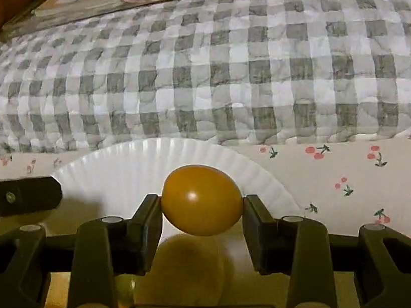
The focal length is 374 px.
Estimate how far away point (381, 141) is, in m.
0.242
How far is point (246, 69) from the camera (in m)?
0.274
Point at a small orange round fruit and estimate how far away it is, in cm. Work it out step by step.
Pixel: (201, 200)
Opposite edges: (197, 237), (207, 166)
Apparent span = √((207 - 197)² + (237 - 166)²) = 72 px
Physical span ≈ 2.7 cm
Depth = focal length · physical span / apparent span = 374 · 2.7 / 72 = 14.0 cm
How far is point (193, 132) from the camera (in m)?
0.289
